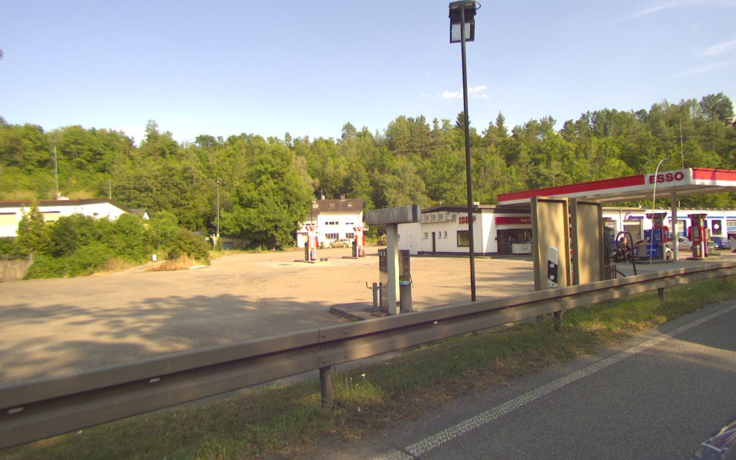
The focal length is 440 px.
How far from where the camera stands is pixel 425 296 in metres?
13.7

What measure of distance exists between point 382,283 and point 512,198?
2952 cm

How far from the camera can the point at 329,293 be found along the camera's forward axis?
15.5 meters

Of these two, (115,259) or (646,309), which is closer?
(646,309)

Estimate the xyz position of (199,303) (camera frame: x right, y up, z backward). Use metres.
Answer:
(-5.25, -2.20, -13.67)

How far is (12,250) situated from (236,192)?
35.3 metres

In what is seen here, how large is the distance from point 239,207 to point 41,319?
190ft

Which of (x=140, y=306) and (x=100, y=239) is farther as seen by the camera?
(x=100, y=239)

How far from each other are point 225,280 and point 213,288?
319 cm

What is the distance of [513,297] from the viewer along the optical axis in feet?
43.4

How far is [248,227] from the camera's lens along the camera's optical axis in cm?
6645

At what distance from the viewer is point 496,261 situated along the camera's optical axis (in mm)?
31521

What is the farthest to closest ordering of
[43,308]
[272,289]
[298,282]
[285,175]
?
[285,175]
[298,282]
[272,289]
[43,308]

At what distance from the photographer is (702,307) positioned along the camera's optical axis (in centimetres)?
828

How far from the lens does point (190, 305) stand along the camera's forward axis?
1333 cm

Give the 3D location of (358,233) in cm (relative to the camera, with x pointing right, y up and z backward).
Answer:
(-98, -30, -4569)

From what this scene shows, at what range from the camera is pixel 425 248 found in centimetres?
4559

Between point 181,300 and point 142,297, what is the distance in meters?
1.96

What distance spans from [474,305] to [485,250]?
88.0 feet

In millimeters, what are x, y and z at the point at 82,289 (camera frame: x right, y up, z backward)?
(-12348, -2463, -18964)

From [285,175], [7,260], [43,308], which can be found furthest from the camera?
[285,175]

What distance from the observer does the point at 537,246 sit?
768 cm

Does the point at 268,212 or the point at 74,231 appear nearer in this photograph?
the point at 74,231
